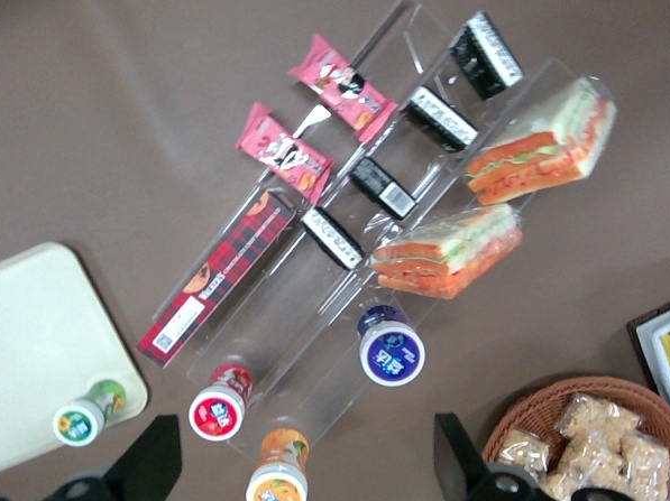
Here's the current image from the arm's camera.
Question: How far should the hand move laterally to line up with the sandwich at 551,146, in centimetres? Tell me briefly.
Answer: Roughly 17.2 centimetres to the right for the sandwich at 551,146.

Question: How much should the hand move up or down, in its own frame, to line up with the sandwich at 551,146, in centimetres? Tell me briefly.
Answer: Approximately 12.5 centimetres up.

Question: End effector frame, image vertical: up or down toward the pink snack packet at 324,72? Tell me briefly.
Answer: Direction: up.

